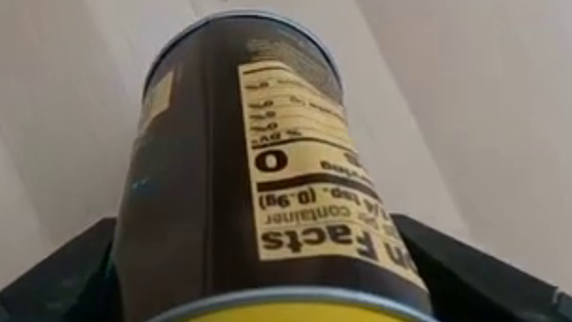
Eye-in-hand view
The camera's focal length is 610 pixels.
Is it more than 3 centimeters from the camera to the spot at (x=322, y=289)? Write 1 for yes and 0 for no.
1

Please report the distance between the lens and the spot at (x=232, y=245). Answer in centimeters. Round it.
I'd estimate 7 centimeters.

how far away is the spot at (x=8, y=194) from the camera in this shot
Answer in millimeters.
199 millimeters from the camera.

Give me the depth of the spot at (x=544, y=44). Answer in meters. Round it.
0.26 meters or so.

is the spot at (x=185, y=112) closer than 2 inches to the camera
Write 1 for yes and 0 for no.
0

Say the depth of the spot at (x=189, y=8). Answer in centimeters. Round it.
Roughly 22 centimeters from the viewpoint.

